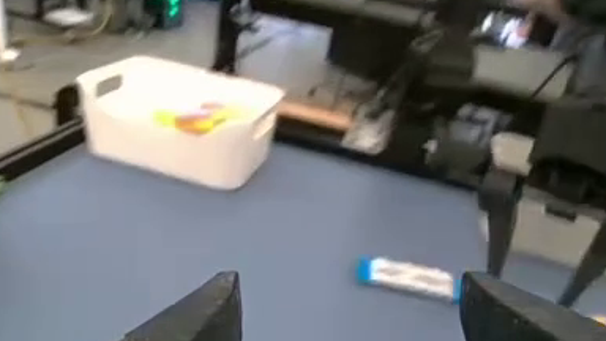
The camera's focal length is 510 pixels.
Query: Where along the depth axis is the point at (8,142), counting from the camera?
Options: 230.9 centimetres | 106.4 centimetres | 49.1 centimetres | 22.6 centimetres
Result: 230.9 centimetres
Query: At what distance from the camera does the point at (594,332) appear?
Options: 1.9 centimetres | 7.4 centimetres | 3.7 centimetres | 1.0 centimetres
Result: 7.4 centimetres
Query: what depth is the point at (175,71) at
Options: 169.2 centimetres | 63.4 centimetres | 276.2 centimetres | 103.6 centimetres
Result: 63.4 centimetres
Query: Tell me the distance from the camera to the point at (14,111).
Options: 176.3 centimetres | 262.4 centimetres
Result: 262.4 centimetres
